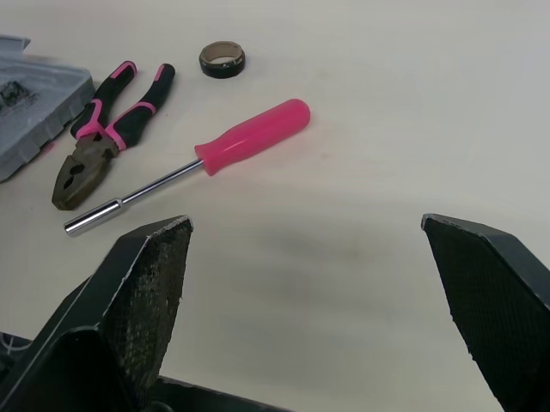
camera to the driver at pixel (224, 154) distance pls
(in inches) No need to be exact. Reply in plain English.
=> From where the picture was taken, the driver at pixel (224, 154) is about 9 inches away.
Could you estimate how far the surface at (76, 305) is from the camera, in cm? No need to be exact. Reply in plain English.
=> The range from the camera to the surface at (76, 305) is 6 centimetres.
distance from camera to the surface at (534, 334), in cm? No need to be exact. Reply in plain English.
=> Along the camera's viewing axis, the surface at (534, 334) is 6 centimetres out.
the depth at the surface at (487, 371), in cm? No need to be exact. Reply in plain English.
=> The surface at (487, 371) lies at roughly 7 centimetres from the camera.
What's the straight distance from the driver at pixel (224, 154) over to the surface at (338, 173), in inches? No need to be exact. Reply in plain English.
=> The vector from the driver at pixel (224, 154) to the surface at (338, 173) has a length of 3 inches.
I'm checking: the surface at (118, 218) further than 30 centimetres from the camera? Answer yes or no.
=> no
